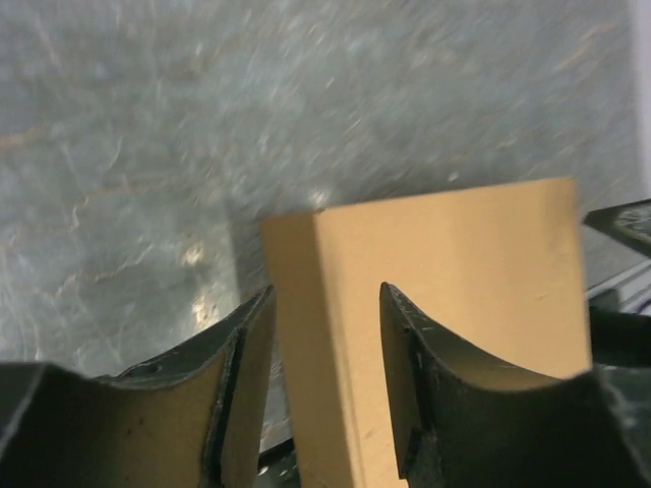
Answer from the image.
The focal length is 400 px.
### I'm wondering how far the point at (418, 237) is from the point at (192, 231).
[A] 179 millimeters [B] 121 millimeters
[B] 121 millimeters

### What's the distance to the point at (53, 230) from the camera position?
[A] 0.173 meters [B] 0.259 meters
[A] 0.173 meters

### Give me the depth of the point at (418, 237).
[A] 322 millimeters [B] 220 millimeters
[B] 220 millimeters

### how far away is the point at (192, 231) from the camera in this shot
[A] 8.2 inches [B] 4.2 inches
[A] 8.2 inches

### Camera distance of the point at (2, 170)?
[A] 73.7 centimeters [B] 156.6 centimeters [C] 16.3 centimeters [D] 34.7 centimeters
[C] 16.3 centimeters

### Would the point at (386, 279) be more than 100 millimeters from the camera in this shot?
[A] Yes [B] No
[A] Yes

